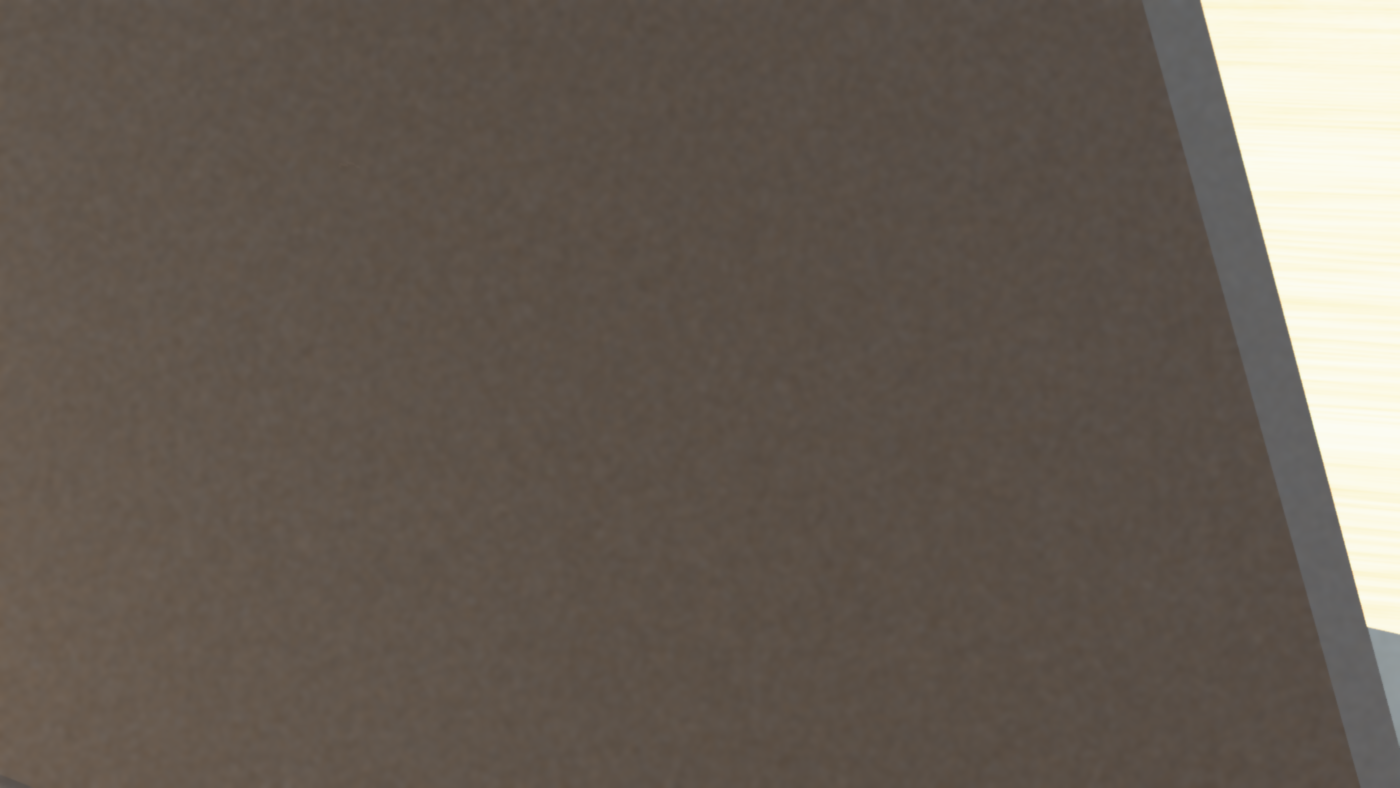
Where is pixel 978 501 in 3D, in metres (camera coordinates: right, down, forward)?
(0.030, 0.012, 0.328)

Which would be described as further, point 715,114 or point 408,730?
point 408,730

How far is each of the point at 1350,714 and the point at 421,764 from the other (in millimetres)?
183

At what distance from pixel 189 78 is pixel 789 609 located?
0.099 m

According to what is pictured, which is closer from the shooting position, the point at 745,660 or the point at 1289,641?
the point at 1289,641

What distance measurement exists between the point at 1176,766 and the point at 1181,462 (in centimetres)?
4.8

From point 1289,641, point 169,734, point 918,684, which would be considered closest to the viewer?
point 1289,641

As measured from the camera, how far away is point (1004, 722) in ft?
1.154

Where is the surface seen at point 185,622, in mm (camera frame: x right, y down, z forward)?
(-82, 36, 481)

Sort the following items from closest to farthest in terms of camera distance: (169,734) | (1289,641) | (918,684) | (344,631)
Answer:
(1289,641), (918,684), (344,631), (169,734)

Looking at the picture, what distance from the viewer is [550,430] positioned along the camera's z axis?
37.5 centimetres

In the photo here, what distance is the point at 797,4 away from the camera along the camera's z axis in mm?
296

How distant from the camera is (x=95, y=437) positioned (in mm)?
459

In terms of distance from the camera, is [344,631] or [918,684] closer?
[918,684]

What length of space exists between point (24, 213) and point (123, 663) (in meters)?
0.107

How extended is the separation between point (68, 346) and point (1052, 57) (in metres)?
0.210

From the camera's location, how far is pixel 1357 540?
2.398ft

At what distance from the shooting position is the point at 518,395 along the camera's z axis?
374 millimetres

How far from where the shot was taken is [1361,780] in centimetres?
31.7

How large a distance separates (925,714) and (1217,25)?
1.363 meters

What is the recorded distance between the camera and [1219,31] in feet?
5.422

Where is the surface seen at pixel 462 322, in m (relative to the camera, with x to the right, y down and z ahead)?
(-0.029, -0.009, 0.372)

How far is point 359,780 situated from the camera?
0.477m
